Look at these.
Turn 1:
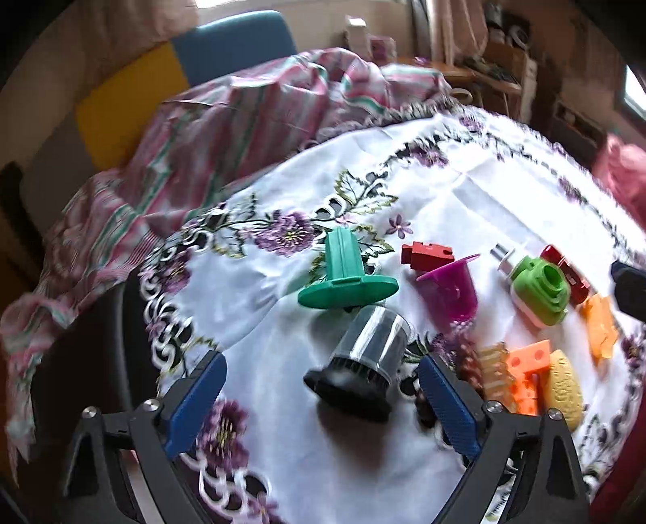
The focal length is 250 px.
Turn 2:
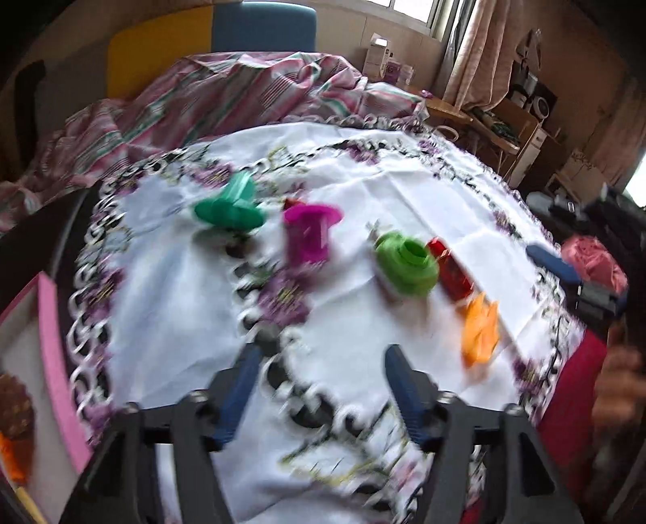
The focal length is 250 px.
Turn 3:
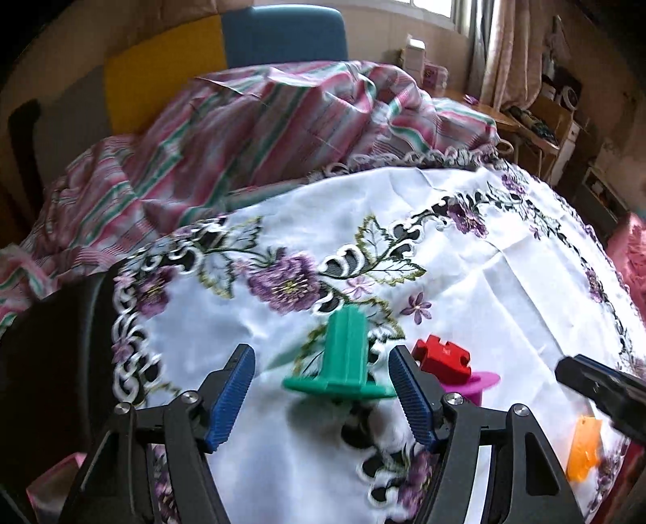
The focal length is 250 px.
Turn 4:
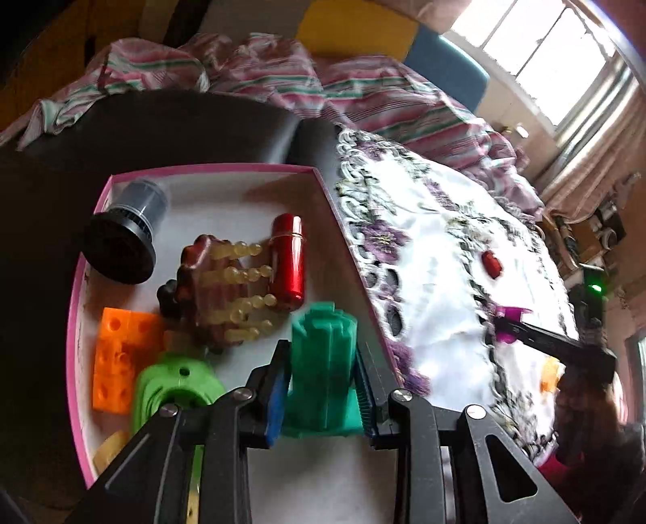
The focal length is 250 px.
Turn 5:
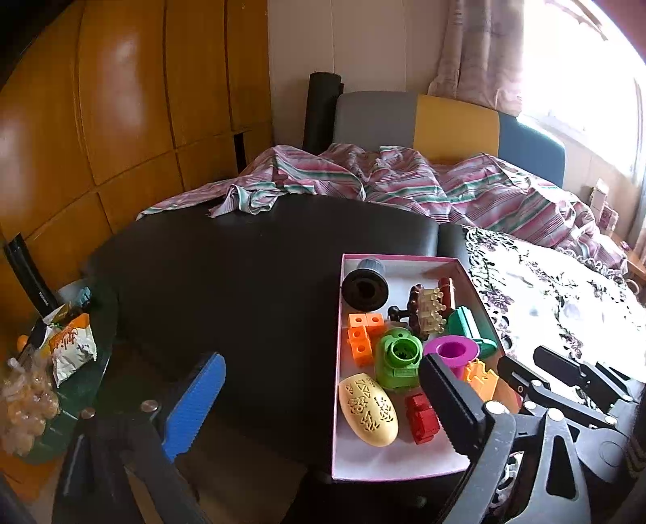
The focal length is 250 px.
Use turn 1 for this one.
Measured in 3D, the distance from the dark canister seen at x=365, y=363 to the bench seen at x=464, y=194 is 243 millimetres.
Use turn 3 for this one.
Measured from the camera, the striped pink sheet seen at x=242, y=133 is 354 millimetres away.
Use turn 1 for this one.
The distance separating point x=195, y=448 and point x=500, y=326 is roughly 272 millimetres.
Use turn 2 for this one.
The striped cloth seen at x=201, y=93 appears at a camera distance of 392 millimetres.
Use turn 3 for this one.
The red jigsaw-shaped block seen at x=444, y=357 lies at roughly 154 millimetres from the camera.
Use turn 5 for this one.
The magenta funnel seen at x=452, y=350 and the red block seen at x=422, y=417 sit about 81 millimetres from each other.
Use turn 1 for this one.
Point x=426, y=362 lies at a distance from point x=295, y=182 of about 267 millimetres.
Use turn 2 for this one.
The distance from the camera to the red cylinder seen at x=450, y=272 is 229 millimetres.
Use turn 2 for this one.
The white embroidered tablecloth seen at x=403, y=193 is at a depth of 319 millimetres.
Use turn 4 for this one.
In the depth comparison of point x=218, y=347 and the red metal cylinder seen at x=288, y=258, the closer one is point x=218, y=347.
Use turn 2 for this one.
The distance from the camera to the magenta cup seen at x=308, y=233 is 214 millimetres.
